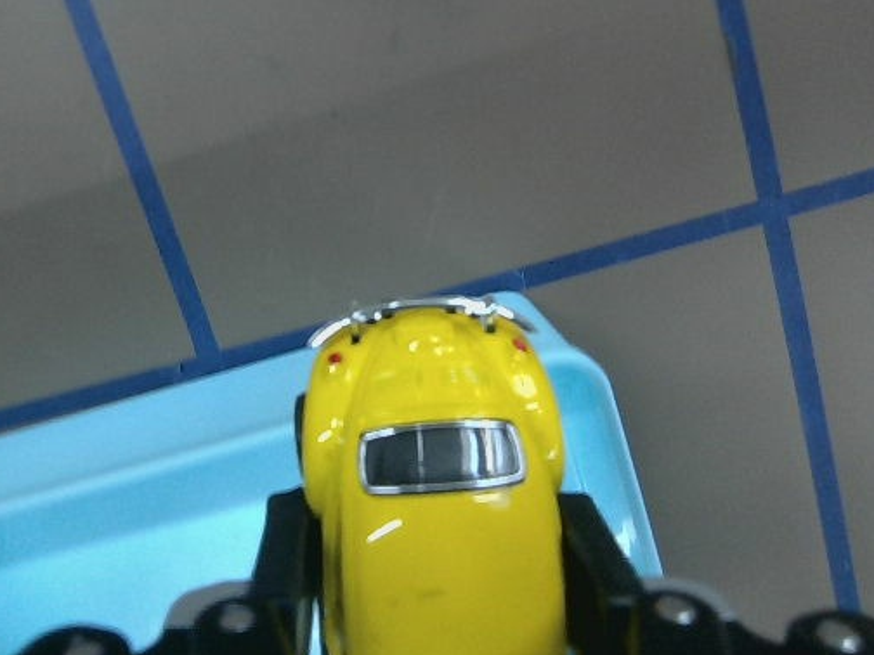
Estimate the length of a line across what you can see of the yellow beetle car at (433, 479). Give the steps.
Physical size ≈ 4.5 cm
Opposite edges: (304, 479), (560, 479)
Apparent size = 560 - 304 = 256 px
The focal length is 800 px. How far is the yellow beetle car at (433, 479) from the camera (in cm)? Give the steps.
Depth = focal length * physical size / apparent size = 800 * 4.5 / 256 = 14.1 cm
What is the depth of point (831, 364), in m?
0.34
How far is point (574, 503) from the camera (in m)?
0.15
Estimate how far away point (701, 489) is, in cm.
35.0
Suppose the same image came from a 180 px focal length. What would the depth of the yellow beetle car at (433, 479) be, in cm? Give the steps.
Depth = focal length * physical size / apparent size = 180 * 4.5 / 256 = 3.2 cm
